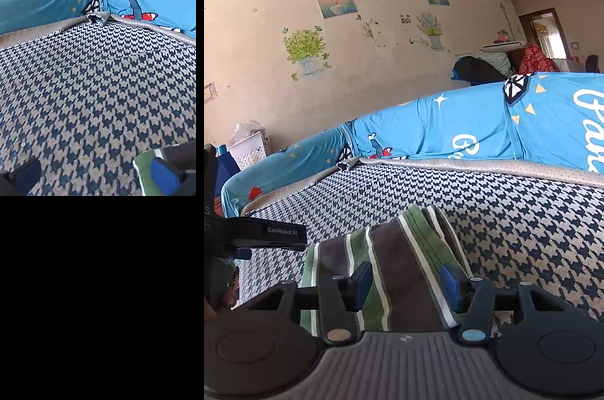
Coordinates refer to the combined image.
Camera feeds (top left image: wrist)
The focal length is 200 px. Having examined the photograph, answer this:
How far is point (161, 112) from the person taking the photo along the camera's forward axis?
27.7 centimetres

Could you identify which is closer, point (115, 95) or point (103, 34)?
point (115, 95)

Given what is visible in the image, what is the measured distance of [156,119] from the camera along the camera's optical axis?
0.875 feet

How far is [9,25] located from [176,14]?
503 mm

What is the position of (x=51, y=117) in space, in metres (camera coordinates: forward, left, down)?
(0.291, 0.069, 0.029)

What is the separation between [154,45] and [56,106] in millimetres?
276

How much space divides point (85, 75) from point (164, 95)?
0.152 meters

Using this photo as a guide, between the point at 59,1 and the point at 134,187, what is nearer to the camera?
the point at 134,187

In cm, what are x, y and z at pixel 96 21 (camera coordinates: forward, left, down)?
(64.3, 0.6, -25.9)

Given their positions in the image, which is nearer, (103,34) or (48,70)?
(48,70)

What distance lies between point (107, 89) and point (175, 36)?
0.857 ft

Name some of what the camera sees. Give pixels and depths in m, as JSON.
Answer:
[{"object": "houndstooth cover", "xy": [104, 90], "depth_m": 0.333}]

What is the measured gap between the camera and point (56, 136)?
0.258 m

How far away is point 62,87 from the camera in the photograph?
1.163 ft

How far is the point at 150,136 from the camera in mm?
243

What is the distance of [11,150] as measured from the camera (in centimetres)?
24.9

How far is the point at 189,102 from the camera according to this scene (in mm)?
282

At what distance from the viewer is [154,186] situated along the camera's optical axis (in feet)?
0.536
